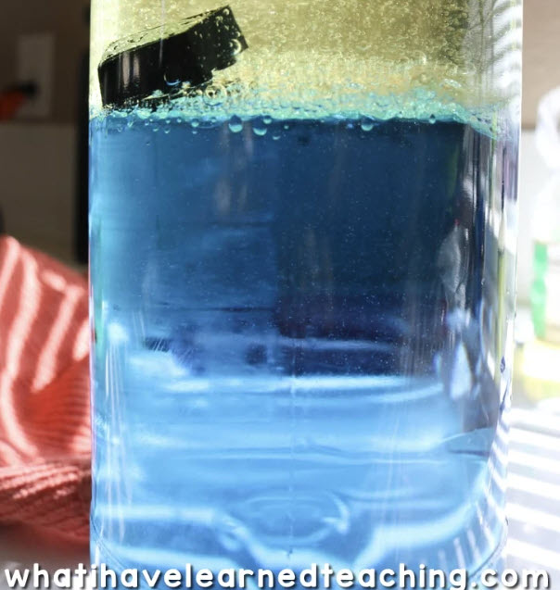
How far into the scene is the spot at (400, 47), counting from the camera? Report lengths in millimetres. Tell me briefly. About 291 millimeters.
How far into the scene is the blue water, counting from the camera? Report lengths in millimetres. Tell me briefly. About 291 millimeters.
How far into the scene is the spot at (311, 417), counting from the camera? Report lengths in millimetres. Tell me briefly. About 292 millimeters.
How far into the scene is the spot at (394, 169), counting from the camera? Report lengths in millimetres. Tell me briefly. About 291 millimeters.
